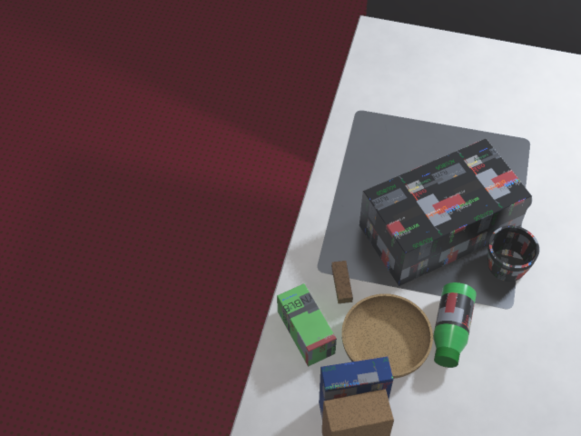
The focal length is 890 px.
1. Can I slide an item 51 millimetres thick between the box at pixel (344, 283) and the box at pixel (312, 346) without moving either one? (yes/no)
No.
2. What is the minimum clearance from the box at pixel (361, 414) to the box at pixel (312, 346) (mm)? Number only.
85
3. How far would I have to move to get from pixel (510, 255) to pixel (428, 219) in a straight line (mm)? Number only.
145
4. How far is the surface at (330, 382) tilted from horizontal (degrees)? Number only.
0
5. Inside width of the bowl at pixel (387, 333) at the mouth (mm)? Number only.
106
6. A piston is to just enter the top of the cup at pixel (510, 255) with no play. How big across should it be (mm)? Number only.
58
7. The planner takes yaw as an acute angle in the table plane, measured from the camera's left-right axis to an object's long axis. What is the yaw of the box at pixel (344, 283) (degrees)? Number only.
83
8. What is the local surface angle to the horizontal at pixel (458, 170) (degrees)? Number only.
0
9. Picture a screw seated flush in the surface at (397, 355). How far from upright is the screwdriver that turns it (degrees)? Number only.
0
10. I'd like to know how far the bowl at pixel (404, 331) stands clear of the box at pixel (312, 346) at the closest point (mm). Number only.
8
